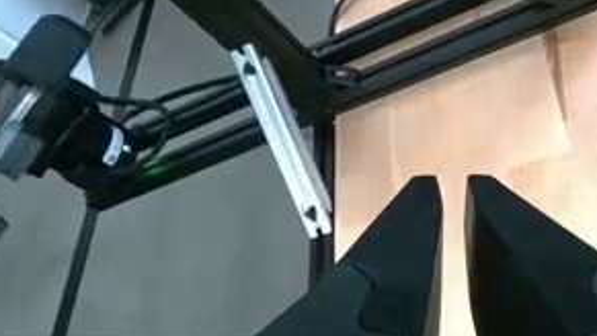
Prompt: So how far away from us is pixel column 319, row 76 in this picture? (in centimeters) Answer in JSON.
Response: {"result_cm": 53.6}

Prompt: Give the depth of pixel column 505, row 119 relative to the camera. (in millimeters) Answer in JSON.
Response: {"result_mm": 459}

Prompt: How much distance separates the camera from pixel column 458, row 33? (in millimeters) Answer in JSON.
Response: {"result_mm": 502}

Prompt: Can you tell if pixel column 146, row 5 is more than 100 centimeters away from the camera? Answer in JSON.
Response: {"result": true}

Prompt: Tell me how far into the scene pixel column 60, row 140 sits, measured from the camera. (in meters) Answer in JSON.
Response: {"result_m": 0.635}

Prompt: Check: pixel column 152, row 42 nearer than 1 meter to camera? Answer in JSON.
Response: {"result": false}

